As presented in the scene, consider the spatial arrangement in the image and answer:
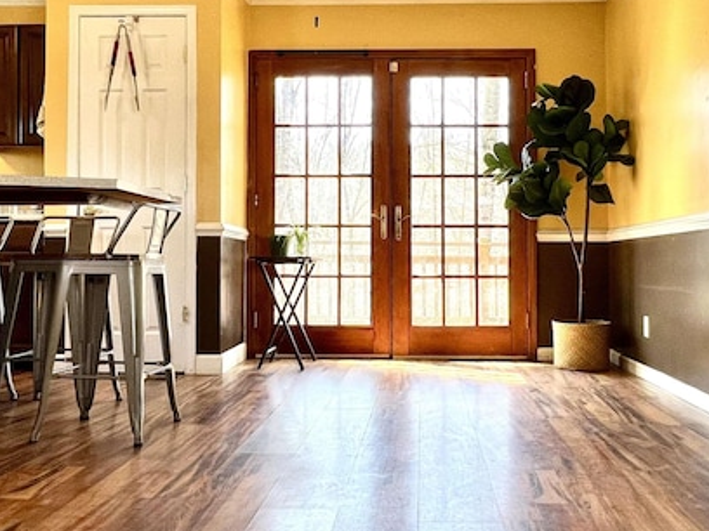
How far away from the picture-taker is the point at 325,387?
414 centimetres

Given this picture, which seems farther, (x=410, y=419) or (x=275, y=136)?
(x=275, y=136)

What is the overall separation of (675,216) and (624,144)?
1.10 metres

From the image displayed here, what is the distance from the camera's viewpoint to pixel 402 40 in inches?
212

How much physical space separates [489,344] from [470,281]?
441 mm

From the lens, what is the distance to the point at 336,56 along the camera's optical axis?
540cm

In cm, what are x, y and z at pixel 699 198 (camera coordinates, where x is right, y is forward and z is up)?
(151, 342, 29)

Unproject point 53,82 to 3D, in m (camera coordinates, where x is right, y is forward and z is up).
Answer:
(-1.81, 4.93, 1.11)

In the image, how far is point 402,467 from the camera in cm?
245

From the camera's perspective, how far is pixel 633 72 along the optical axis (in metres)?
4.54

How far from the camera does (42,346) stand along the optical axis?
3224 millimetres

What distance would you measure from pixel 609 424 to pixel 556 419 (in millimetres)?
215

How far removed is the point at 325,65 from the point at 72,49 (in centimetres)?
158

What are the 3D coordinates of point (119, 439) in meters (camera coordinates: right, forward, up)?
(-0.82, 2.90, -0.61)

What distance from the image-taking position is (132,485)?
2295 mm

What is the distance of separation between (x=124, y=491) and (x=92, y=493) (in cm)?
8

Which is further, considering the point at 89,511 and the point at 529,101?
the point at 529,101

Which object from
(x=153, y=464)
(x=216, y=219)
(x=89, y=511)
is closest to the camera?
(x=89, y=511)

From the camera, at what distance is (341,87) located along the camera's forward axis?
543 cm

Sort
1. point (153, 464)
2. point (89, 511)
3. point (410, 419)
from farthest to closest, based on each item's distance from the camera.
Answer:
1. point (410, 419)
2. point (153, 464)
3. point (89, 511)

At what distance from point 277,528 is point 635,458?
48.2 inches

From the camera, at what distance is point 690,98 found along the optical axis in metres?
3.54

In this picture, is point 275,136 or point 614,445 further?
point 275,136
